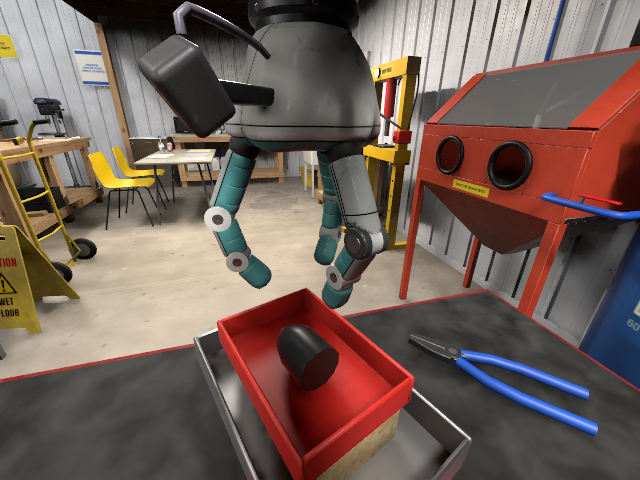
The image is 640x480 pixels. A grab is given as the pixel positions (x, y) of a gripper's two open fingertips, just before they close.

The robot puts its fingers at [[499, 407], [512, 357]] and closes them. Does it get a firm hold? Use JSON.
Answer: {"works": true}

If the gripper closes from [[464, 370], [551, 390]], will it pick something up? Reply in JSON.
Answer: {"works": false, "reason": "too_narrow"}

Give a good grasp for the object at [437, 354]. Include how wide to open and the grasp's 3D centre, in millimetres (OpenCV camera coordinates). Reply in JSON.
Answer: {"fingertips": [[484, 395], [489, 353]], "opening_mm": 68, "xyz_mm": [186, 148, 314]}

